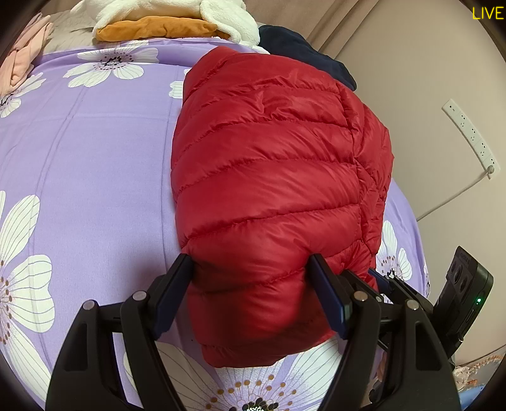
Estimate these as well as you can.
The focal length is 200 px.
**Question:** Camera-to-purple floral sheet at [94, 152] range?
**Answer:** 17.0 centimetres

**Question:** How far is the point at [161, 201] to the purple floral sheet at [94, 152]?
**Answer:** 11.6 centimetres

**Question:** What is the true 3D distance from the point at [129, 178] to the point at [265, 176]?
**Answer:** 15.9 centimetres

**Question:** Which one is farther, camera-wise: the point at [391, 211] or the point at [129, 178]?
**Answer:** the point at [391, 211]

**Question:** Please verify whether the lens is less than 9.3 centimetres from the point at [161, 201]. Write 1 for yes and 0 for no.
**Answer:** 0

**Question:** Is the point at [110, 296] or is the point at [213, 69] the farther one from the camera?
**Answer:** the point at [213, 69]

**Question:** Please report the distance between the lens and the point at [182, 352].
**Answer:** 11.7 centimetres

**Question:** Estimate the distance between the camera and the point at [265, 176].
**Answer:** 10.3 centimetres

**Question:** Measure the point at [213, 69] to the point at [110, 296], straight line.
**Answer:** 21.5 centimetres

